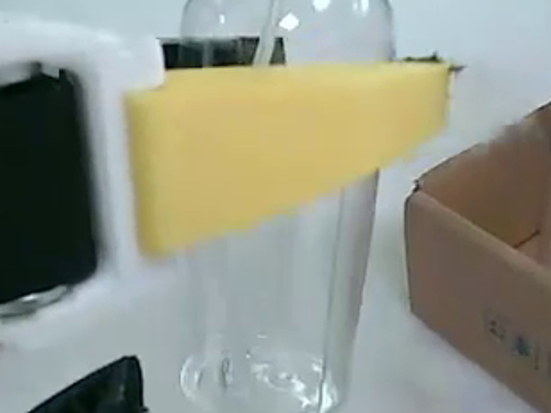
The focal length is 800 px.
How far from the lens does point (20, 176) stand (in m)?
0.112

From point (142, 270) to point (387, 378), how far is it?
0.163m

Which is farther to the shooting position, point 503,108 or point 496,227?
point 503,108

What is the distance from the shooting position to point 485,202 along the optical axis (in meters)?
0.265

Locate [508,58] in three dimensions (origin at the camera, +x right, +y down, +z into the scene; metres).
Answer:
(0.115, -0.073, 0.424)

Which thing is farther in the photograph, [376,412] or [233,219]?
[376,412]

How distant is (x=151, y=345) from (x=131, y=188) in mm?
181

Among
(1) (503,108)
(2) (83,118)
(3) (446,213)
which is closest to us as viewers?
(2) (83,118)

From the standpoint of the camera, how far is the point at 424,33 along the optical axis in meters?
0.455

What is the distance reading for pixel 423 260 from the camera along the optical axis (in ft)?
0.848

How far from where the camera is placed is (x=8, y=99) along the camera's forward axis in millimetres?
109

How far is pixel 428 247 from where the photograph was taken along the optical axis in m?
0.253

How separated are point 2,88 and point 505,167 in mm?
189

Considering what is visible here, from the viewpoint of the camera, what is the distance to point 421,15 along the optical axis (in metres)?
0.471

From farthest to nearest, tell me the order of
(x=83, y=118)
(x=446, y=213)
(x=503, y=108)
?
(x=503, y=108)
(x=446, y=213)
(x=83, y=118)

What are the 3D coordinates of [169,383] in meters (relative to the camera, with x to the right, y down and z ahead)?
(-0.037, 0.062, 0.274)

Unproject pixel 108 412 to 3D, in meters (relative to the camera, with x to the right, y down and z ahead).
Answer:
(-0.025, 0.031, 0.117)

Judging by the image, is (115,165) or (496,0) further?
(496,0)

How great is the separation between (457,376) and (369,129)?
0.470ft

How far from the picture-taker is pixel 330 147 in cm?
14.0

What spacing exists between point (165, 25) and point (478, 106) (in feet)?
0.682

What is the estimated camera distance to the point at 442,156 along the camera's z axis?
0.364m

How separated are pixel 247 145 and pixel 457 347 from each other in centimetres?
16.5
